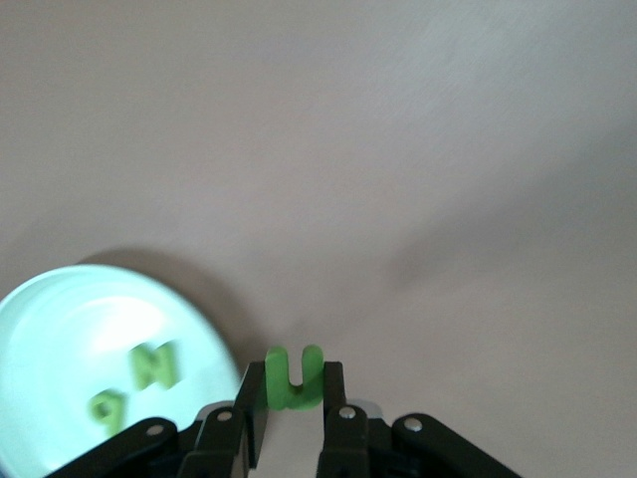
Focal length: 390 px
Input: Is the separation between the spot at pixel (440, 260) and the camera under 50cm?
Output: yes
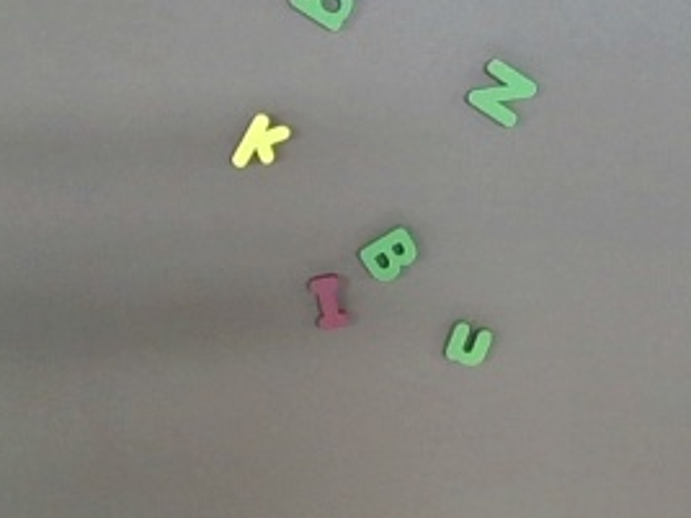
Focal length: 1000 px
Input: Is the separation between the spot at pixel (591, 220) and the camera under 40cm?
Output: no
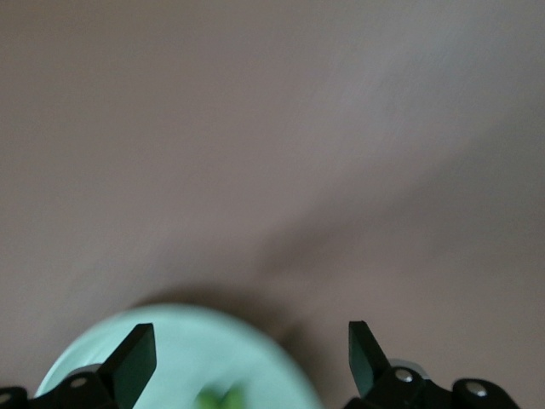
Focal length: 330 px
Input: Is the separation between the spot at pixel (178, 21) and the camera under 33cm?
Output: yes
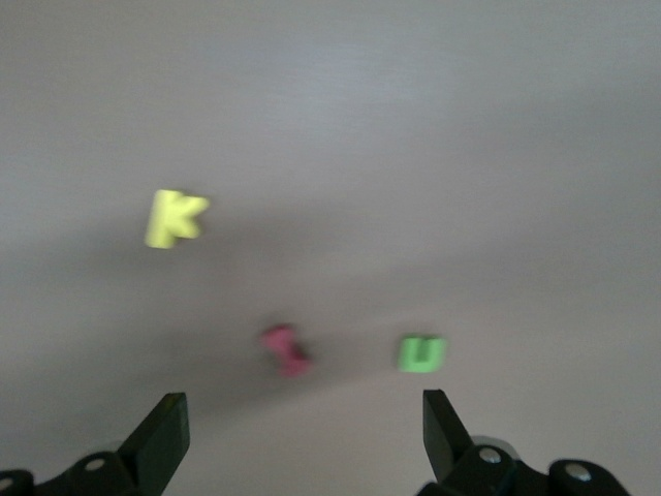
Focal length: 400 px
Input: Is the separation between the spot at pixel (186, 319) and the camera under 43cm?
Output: yes
